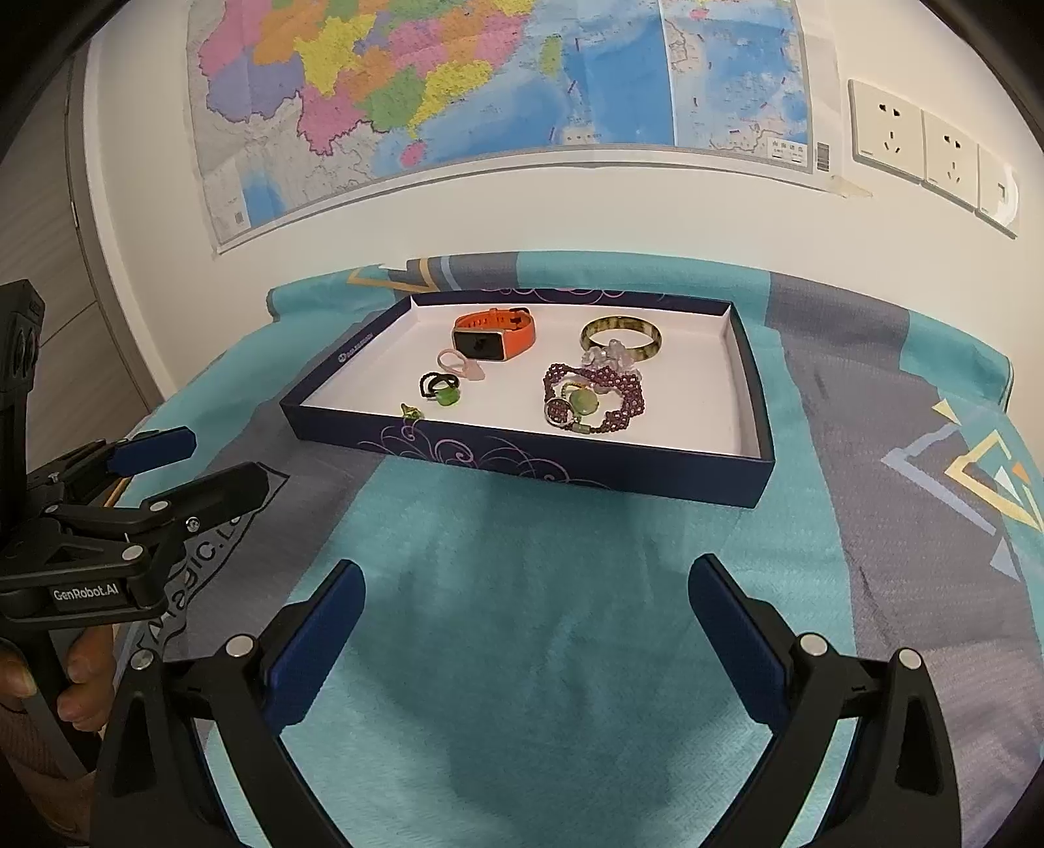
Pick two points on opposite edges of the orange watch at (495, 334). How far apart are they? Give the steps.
True size ≈ 6.2 cm
Edge pixels: (452, 334), (534, 334)
Size in the image = 534 − 452 = 82 px
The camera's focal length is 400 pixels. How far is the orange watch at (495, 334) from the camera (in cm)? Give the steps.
Distance = focal length × true size / size in the image = 400 × 6.2 / 82 = 30.2 cm
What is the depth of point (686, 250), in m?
0.33
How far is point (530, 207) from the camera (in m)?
0.35
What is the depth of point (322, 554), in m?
0.18
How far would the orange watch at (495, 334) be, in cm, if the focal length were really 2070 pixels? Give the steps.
Distance = focal length × true size / size in the image = 2070 × 6.2 / 82 = 156.5 cm
